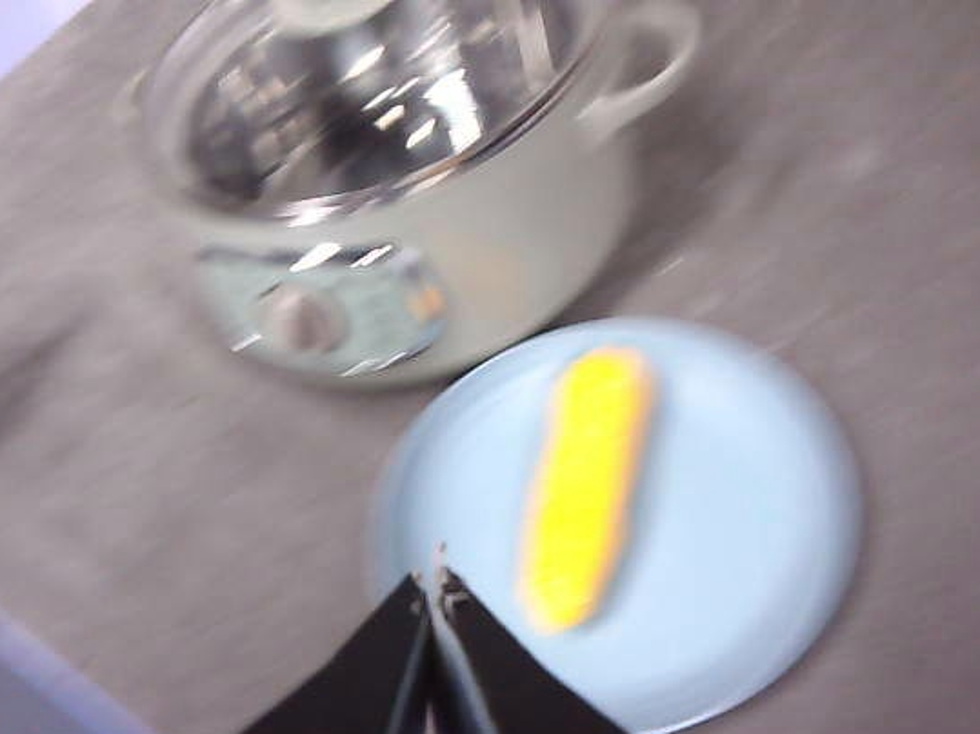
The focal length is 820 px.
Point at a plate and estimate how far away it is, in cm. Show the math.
Pixel: (731, 580)
Edge pixels: (433, 401), (832, 615)
Size in the image = √((832 − 433)² + (615 − 401)²) = 453 px
True size ≈ 20.0 cm
Distance = focal length × true size ÷ size in the image = 820 × 20.0 ÷ 453 = 36.2 cm
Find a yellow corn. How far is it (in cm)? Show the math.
Pixel: (602, 400)
Edge pixels: (556, 630), (609, 348)
Size in the image = √((609 − 556)² + (630 − 348)²) = 287 px
True size ≈ 13.4 cm
Distance = focal length × true size ÷ size in the image = 820 × 13.4 ÷ 287 = 38.3 cm
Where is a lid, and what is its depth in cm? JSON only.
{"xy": [299, 109], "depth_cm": 50.2}
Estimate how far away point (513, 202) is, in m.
0.36
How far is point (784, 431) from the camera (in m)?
0.37
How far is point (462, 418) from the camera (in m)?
0.41
